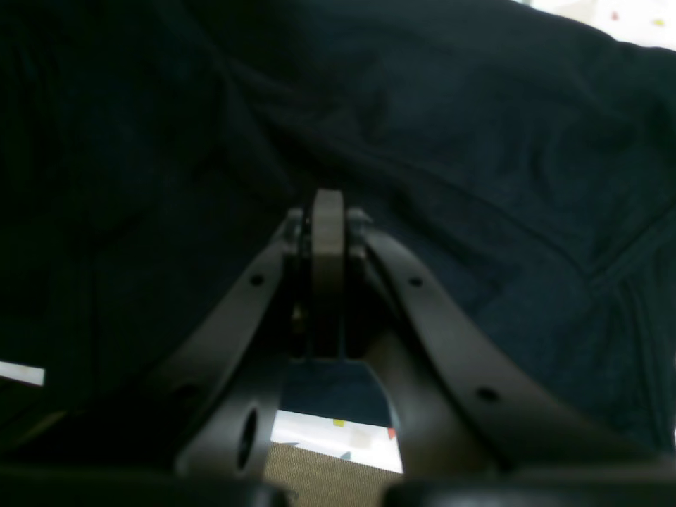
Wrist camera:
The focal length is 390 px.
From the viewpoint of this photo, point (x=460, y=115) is 178 mm away.
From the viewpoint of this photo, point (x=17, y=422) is 241 mm away.
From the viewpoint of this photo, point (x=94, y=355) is 179 mm away.
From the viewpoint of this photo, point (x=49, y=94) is 167 mm away.
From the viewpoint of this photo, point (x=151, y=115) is 170 mm away.
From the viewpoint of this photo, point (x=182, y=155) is 173 mm away.
